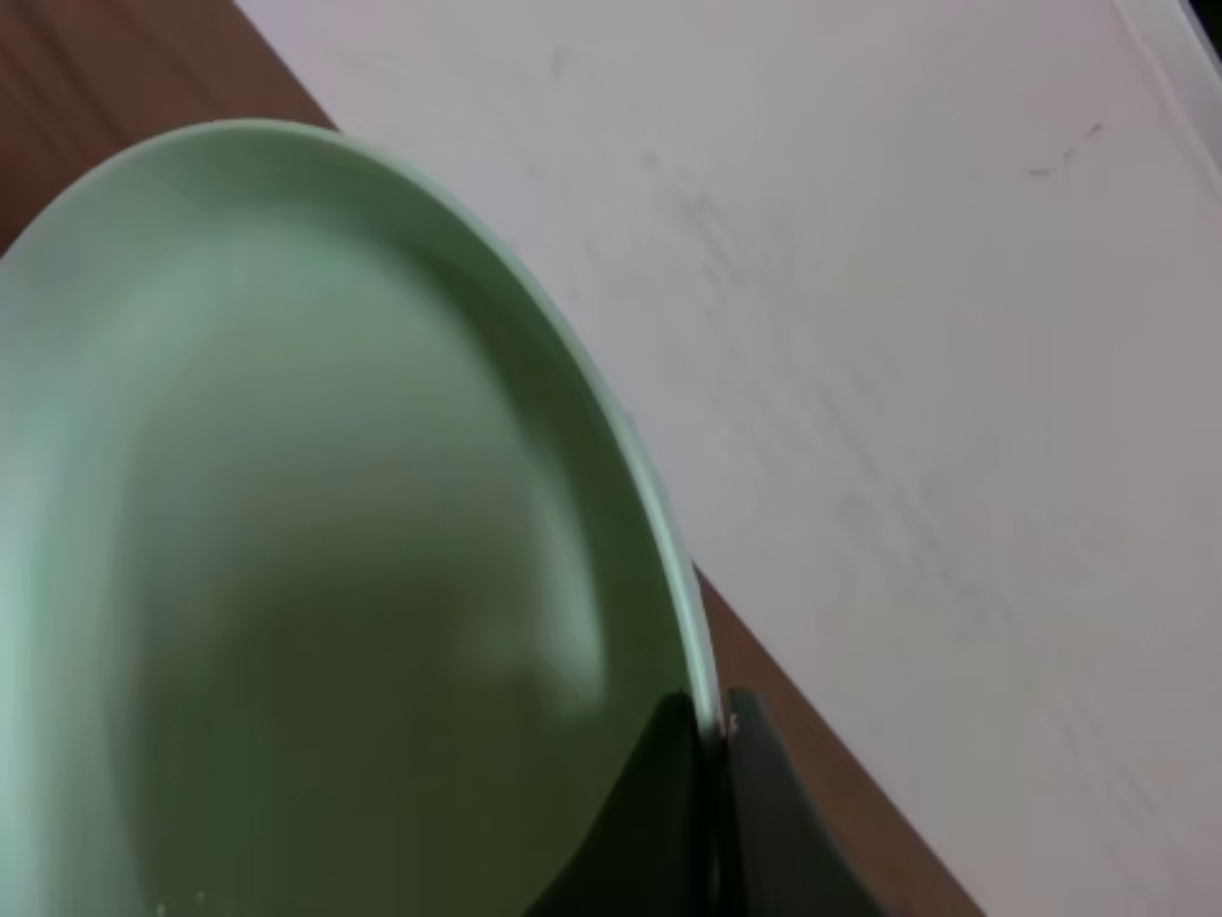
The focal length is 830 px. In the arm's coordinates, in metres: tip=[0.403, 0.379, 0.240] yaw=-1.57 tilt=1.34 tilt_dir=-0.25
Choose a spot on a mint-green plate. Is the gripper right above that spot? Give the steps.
Mint-green plate: at (299, 632)
Spot straight below the gripper: (442, 866)
Gap right in the image ≈ -0.027 m
Gap up in the image ≈ 0.033 m
Image right, in the arm's axes = (cos(yaw), sin(yaw)) = (cos(-1.57), sin(-1.57)) = (0.001, -1.000)
Image up, in the arm's axes = (-sin(yaw), cos(yaw)) = (1.000, 0.001)
Move = gap right × image right + gap up × image up = -0.027 × (0.001, -1.000) + 0.033 × (1.000, 0.001) = (0.033, 0.027) m
New position = tip + move = (0.403, 0.379) + (0.033, 0.027) = (0.436, 0.406) m
Length of the move = √(0.033² + 0.027²) = 0.043 m
Lined up (within 0.02 m)? 0.043 ≥ 0.02, so no
